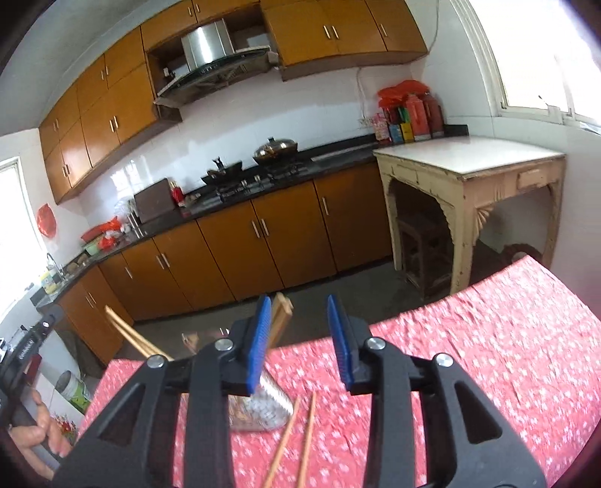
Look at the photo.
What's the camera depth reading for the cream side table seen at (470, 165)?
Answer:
about 0.53 metres
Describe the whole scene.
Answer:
This is a kitchen with brown cabinets above and below a dark counter, with pans on a stove under a range hood. A cream table stands near a window on the right. In front, a black gripper with blue tips is over a table with a patterned cloth, a metal mesh container and wooden sticks.
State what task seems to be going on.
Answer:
Someone seems to be using grippers to handle wooden sticks and a metal mesh container, perhaps putting the sticks into it.
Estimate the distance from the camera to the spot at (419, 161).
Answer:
about 0.71 metres
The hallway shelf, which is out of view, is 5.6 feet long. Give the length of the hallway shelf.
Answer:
The hallway shelf is 5.6 feet long.
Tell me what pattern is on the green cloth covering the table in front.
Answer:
The cloth is pinkish red rather than green, and it has a small white floral pattern.
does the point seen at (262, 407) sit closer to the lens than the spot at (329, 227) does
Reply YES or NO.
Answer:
YES
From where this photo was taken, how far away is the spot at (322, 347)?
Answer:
about 0.40 metres
